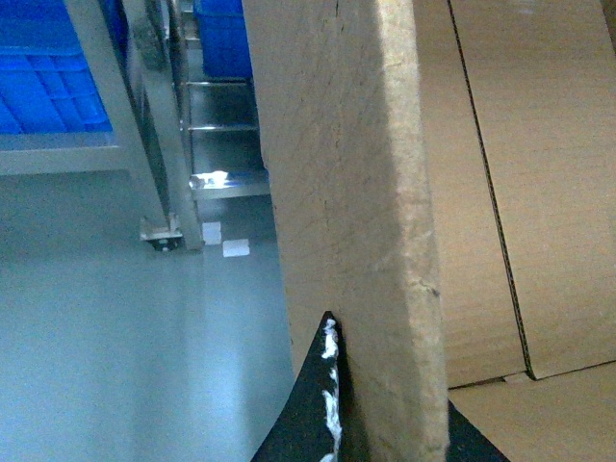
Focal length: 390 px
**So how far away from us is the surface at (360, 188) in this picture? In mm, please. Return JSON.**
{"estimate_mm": 69}

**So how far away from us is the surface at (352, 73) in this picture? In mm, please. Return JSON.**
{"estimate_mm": 67}

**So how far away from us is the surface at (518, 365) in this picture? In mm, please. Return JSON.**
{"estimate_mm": 254}

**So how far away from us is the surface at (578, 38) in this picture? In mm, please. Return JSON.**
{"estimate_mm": 310}

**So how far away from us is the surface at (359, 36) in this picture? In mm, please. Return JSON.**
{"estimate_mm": 63}

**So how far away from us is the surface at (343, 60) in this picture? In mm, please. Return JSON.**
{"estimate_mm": 70}

